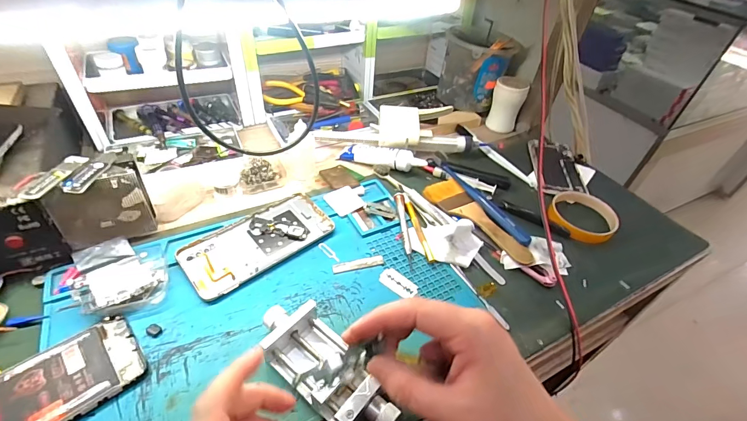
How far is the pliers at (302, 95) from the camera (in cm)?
63.5
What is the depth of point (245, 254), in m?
0.408
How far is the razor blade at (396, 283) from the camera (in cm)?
38.9
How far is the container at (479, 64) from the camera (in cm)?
65.7
